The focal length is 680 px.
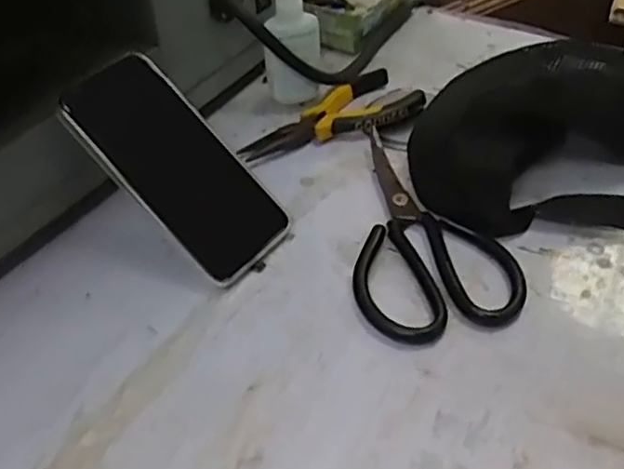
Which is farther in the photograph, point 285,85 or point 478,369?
point 285,85

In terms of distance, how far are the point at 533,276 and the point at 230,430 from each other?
211 millimetres

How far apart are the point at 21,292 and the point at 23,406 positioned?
0.09m

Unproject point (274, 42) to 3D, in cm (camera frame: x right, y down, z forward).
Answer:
(-3.0, -15.7, 54.6)

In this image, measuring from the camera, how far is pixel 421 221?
0.47m

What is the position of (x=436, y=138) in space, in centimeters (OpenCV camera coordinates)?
(8.7, -6.7, 46.6)

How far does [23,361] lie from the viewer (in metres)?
0.41

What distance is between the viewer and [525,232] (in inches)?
18.08

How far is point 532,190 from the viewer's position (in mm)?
493

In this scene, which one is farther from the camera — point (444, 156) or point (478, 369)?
point (444, 156)

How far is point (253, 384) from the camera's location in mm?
391

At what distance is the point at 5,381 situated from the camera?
39.5 cm

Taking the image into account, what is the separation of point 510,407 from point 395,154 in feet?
0.74

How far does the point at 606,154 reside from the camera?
50.0cm

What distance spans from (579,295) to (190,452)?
0.820 feet

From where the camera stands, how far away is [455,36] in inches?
25.60

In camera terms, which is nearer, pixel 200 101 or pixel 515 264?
pixel 515 264

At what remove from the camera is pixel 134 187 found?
0.43 metres

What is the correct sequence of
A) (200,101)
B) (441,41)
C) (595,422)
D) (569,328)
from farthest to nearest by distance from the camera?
(441,41) → (200,101) → (569,328) → (595,422)

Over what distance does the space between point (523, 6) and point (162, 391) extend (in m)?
0.88

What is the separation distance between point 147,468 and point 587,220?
0.32 meters

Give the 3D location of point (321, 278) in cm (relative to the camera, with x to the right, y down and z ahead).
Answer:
(0.6, 2.8, 44.5)

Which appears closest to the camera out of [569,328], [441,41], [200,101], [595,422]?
[595,422]
